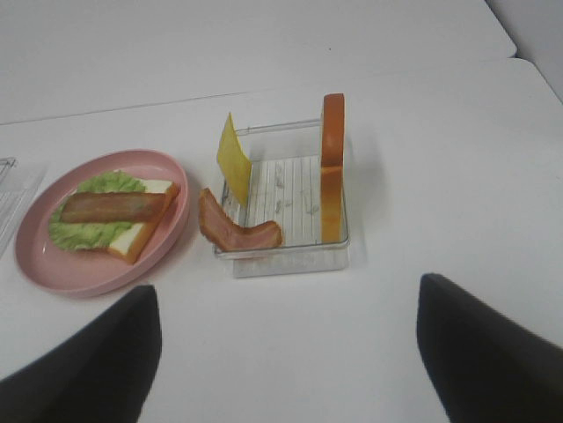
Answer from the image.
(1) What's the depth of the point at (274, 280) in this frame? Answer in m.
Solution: 0.449 meters
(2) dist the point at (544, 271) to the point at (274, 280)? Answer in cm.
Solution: 25.3 centimeters
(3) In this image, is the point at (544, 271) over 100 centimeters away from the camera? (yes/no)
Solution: no
